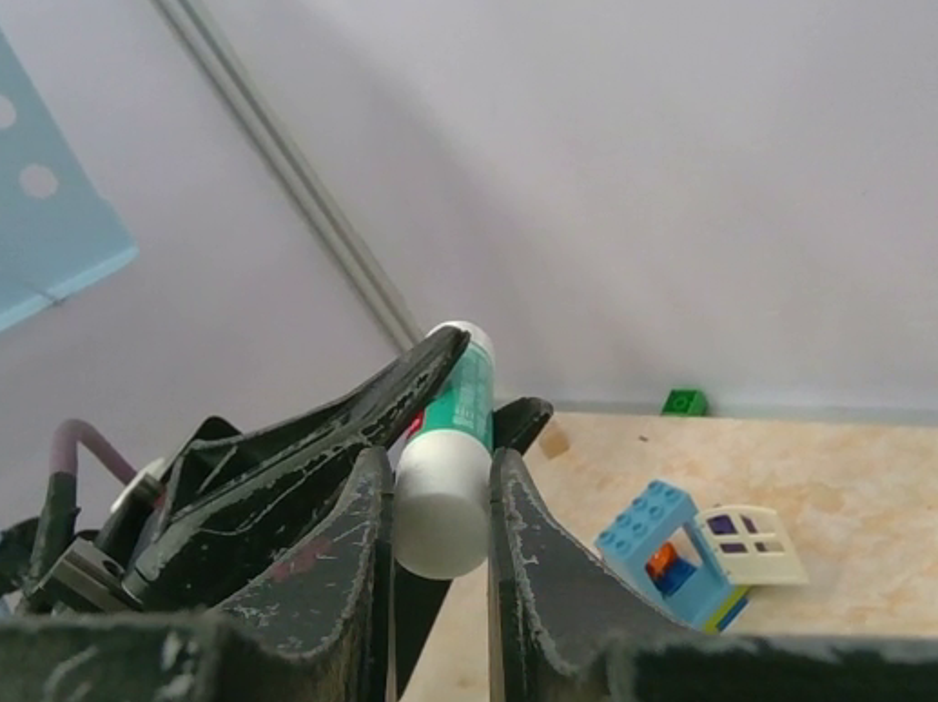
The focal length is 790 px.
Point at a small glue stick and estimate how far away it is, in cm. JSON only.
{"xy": [443, 459], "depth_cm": 14.7}
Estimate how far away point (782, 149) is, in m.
0.558
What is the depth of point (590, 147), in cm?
64.9
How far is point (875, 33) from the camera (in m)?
0.474
